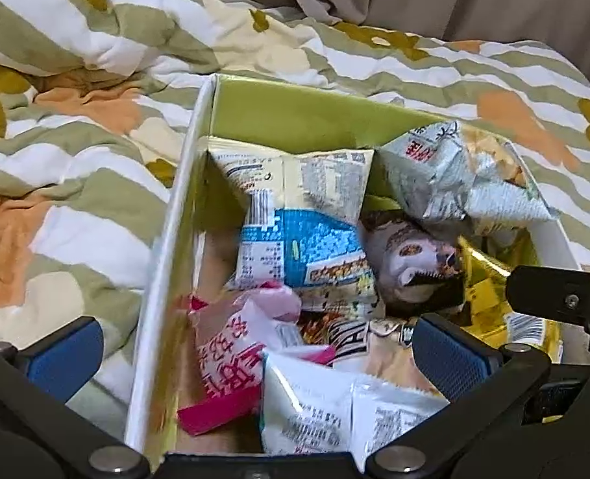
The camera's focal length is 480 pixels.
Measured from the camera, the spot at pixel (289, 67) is 0.938 m away.
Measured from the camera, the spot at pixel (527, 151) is 0.874 m away.
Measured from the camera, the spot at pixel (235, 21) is 0.883 m away.
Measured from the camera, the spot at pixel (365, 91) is 0.983 m away.
